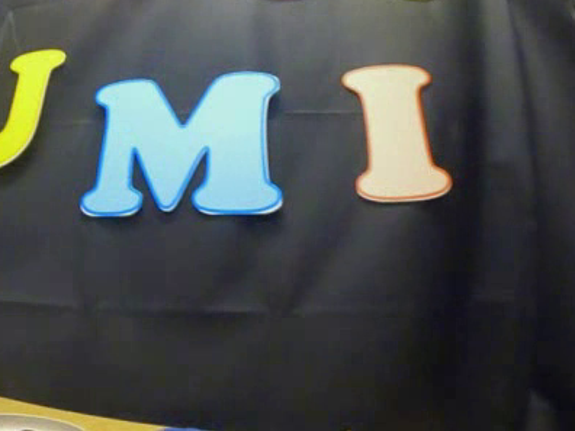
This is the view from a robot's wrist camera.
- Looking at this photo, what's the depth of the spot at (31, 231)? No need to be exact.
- 77 centimetres
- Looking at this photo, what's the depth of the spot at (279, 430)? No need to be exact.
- 70 centimetres
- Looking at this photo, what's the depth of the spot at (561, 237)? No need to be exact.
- 78 centimetres
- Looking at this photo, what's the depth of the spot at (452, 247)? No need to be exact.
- 79 centimetres
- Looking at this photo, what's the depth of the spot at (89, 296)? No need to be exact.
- 74 centimetres
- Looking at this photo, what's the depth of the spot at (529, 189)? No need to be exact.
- 82 centimetres
